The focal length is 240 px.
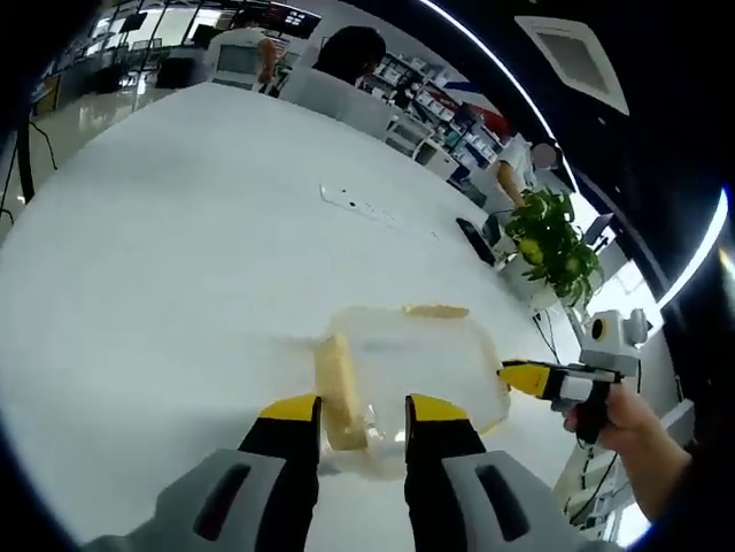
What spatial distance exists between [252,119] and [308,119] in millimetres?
224

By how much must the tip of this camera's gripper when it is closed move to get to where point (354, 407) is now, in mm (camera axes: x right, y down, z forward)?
(-2, 10, -15)

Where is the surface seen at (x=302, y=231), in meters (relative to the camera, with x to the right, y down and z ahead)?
(-0.071, -0.062, 0.274)

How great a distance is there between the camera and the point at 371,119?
0.800 meters

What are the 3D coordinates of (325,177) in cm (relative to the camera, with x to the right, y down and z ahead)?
(-6.5, -18.4, 38.7)

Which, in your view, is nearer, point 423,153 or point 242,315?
point 242,315

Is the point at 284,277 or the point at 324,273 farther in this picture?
the point at 324,273

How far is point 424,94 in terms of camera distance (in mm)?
3785

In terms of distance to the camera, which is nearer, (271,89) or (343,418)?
(343,418)

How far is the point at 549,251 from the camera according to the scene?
504 millimetres

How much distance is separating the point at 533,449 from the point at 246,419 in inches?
17.28

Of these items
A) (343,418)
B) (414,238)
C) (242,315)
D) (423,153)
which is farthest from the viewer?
(423,153)

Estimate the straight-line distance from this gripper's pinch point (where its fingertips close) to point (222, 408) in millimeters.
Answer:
96

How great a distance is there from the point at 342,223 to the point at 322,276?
0.111 meters

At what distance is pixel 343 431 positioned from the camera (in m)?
0.103

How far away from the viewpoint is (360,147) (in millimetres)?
618

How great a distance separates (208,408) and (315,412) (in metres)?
0.090

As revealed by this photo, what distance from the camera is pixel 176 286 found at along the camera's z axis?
15.2cm

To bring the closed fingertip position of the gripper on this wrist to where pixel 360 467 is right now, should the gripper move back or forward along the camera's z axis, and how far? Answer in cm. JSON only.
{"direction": "forward", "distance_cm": 2.4}

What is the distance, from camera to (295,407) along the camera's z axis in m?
0.092

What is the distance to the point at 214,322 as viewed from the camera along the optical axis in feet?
0.516

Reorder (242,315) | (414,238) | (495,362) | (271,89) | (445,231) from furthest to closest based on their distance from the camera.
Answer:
1. (271,89)
2. (445,231)
3. (414,238)
4. (495,362)
5. (242,315)

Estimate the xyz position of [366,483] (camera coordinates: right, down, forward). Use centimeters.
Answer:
(0.3, 15.3, 14.1)

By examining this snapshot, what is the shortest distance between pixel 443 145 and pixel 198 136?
4.269 m

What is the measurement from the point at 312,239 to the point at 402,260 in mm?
142

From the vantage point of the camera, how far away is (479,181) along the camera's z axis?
1.370m

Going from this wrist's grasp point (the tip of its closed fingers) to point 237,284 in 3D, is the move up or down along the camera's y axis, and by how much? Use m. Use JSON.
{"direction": "up", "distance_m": 0.051}
